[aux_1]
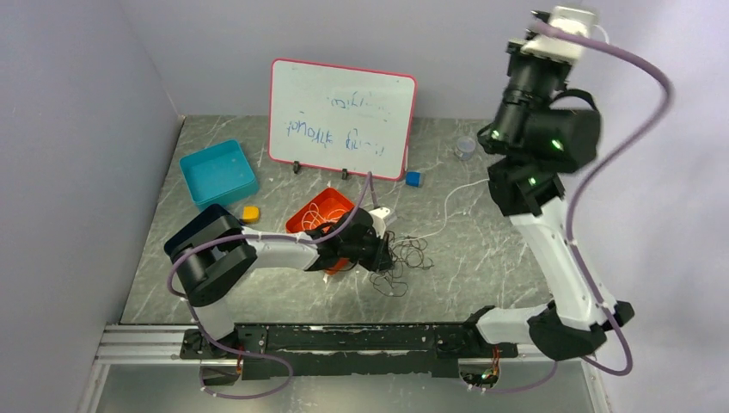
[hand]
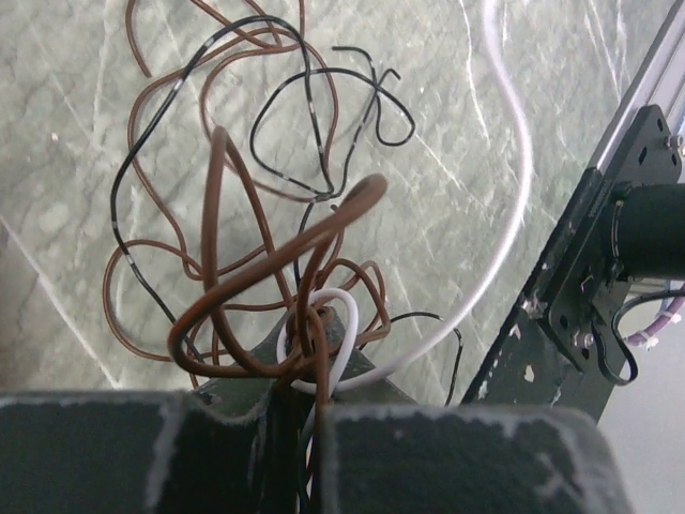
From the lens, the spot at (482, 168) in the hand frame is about 254mm away.
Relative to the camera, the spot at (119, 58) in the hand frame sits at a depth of 153mm.
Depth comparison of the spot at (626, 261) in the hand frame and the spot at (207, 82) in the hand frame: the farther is the spot at (626, 261) in the hand frame.
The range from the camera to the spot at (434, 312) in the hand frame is 238mm.
